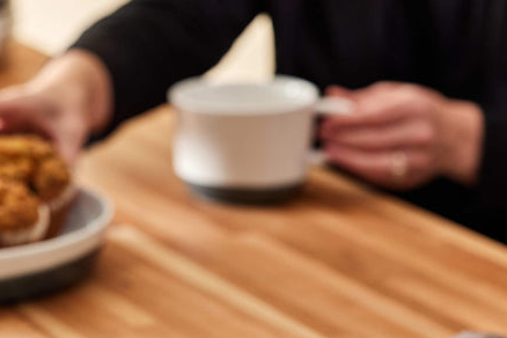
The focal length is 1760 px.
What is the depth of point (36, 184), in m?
1.09
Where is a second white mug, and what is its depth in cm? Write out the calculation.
Location: (248, 136)
Opposite edges: (174, 147), (347, 110)
Span in the image = √((347 − 174)² + (147 − 110)²) = 177 px
Actual span ≈ 12.2 cm
Distance = focal length × actual span ÷ span in the image = 1760 × 12.2 ÷ 177 = 121.3 cm
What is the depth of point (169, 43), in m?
1.38
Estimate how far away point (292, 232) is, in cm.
117.0
